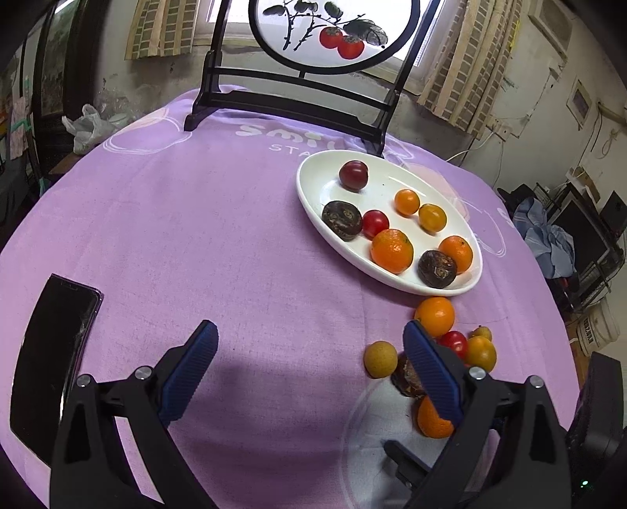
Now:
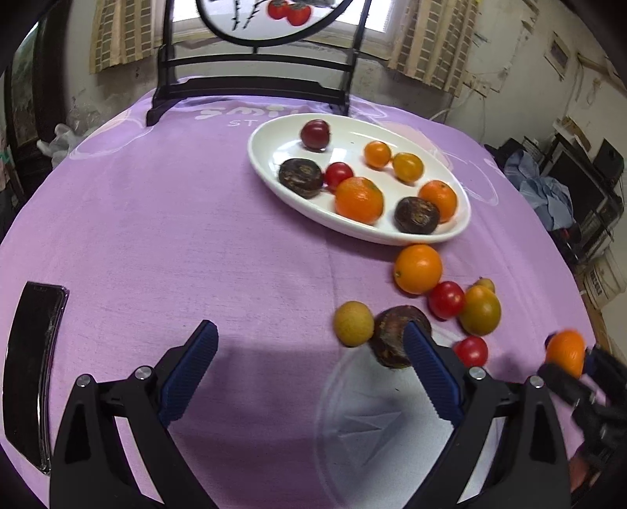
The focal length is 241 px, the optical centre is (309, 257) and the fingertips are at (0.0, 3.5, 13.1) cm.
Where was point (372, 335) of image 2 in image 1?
[395, 369]
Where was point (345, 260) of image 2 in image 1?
[375, 303]
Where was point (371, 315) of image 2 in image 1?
[395, 353]
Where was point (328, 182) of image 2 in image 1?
[365, 227]
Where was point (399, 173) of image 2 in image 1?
[423, 222]
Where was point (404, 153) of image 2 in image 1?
[430, 205]
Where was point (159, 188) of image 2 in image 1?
[203, 206]
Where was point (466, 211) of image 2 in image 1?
[479, 267]
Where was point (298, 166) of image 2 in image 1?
[341, 209]
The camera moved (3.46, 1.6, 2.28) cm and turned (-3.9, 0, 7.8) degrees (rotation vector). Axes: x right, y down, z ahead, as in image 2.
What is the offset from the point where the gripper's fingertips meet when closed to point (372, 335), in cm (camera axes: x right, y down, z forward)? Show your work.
In image 1: (395, 369)
Lens distortion: too large to triangulate
Estimated depth: about 14.4 cm
Right of the camera: about 4.0 cm
Down from the camera: about 4.9 cm
Offset = (right, down, depth) - fingertips = (4.0, 4.9, 14.4) - (0.0, 3.5, 13.1) = (4.0, 1.4, 1.3) cm
Is that point where the fingertips would close? maybe
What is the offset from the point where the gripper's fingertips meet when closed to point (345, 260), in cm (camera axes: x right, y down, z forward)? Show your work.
In image 1: (375, 303)
Lens distortion: too large to triangulate
Estimated depth: about 18.6 cm
Right of the camera = (x - centre x) * depth / focal length = (345 - 309) * 18.6 / 241 = 2.8 cm
Down from the camera = (y - centre y) * depth / focal length = (260 - 257) * 18.6 / 241 = 0.2 cm
Offset = (right, down, depth) - fingertips = (2.8, 0.2, 18.6) - (0.0, 3.5, 13.1) = (2.8, -3.3, 5.5) cm
Is that point where the fingertips would close? no
